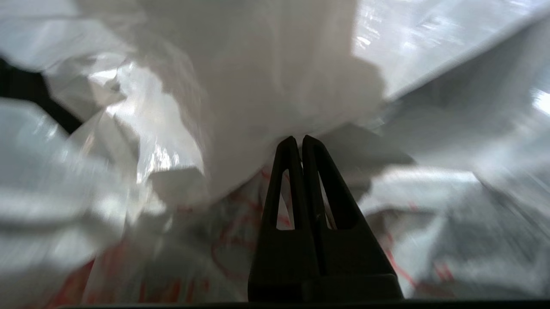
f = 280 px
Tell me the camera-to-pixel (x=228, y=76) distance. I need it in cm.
11.2
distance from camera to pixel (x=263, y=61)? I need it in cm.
11.0
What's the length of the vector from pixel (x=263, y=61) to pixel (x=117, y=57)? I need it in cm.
6.0
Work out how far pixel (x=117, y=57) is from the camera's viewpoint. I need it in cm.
11.4
